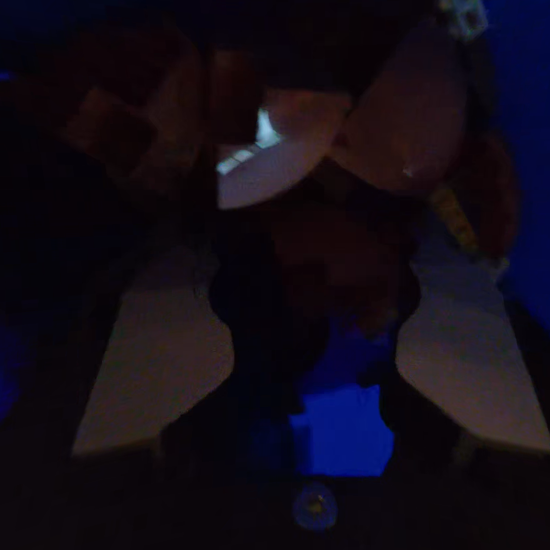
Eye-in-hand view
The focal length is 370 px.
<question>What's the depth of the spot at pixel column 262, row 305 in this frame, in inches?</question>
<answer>5.0</answer>
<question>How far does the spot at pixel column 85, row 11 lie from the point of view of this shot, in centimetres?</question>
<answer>8.9</answer>
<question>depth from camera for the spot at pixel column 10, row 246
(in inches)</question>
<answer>5.4</answer>
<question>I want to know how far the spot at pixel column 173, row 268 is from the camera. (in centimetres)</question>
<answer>10.4</answer>
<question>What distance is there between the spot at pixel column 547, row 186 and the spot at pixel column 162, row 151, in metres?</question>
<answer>0.111</answer>
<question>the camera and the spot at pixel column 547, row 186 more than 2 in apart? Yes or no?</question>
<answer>Yes</answer>
